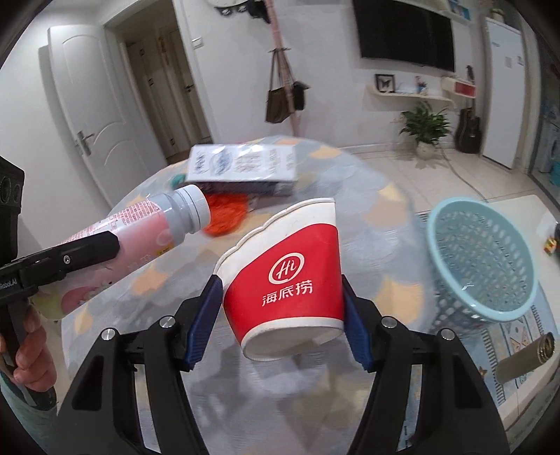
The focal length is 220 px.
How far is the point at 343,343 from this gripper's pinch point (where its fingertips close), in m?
0.071

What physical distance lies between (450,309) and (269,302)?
1.074 feet

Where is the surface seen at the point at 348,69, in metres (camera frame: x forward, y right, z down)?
(1.333, 0.554, -1.273)

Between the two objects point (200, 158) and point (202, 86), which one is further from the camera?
point (202, 86)

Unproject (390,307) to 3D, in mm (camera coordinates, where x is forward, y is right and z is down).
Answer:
(152, 91, 65)

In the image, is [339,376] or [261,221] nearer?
[339,376]

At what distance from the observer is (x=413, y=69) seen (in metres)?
1.244

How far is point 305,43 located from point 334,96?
1.701 feet

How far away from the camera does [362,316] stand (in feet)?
0.252

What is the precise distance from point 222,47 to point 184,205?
175.4 cm

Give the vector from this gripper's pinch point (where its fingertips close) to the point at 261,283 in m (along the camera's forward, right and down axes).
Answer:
(-0.026, -0.010, -0.009)

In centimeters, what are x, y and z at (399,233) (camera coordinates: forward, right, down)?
(20.0, 12.5, 0.6)

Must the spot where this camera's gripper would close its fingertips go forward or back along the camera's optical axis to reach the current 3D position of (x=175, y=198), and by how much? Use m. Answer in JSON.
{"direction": "forward", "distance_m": 0.023}

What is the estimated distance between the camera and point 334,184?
0.899 ft

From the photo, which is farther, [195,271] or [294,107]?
[294,107]

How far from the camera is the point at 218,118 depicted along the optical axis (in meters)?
1.614

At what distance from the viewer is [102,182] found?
114.7 cm

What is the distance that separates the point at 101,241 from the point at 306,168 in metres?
0.279

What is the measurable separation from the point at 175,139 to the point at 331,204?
137.28 inches

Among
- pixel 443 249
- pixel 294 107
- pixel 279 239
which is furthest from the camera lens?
pixel 294 107

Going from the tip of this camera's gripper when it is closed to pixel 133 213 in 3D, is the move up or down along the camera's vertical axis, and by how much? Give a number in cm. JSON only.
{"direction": "up", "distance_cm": 4.7}

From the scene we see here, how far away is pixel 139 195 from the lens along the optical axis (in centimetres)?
39.2

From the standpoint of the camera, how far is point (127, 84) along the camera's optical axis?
1404 millimetres

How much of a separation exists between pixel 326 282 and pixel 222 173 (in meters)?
0.193

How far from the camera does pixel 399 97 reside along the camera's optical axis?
4.741 ft

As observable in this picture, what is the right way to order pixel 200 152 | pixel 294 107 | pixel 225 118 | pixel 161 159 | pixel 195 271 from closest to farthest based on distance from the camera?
pixel 195 271 < pixel 200 152 < pixel 294 107 < pixel 225 118 < pixel 161 159

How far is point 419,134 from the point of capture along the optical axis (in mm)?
1468
